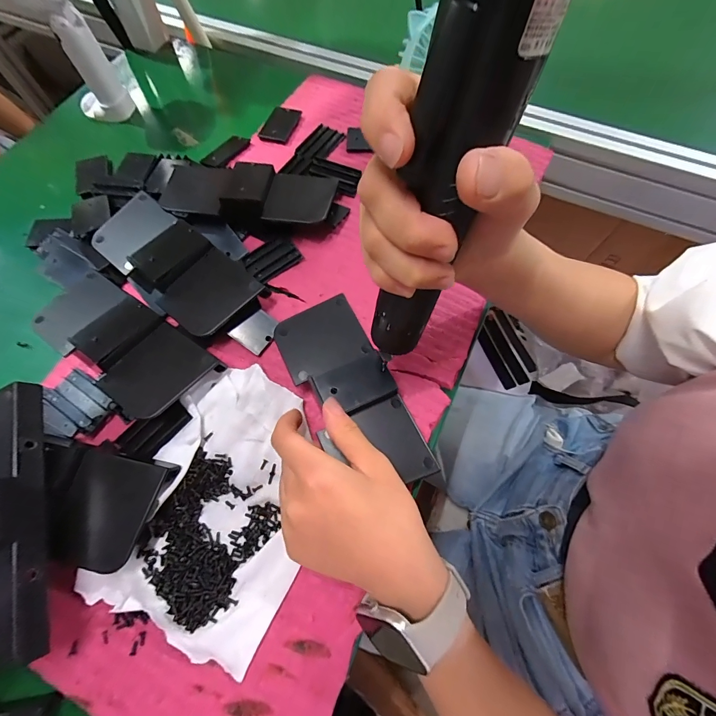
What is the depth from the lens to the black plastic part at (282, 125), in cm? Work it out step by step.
Edges: (290, 108), (270, 142)
Physical span across the line of sight ≈ 4.7 cm
Apparent span = √((290 - 270)² + (142 - 108)²) = 39 px
Focal length ≈ 360 px
Distance = focal length × physical span / apparent span = 360 × 4.7 / 39 = 43.4 cm
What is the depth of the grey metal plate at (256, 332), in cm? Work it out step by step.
Edges: (268, 313), (242, 346)
Physical span across the line of sight ≈ 3.7 cm
Apparent span = √((268 - 242)² + (346 - 313)²) = 42 px
Distance = focal length × physical span / apparent span = 360 × 3.7 / 42 = 31.7 cm
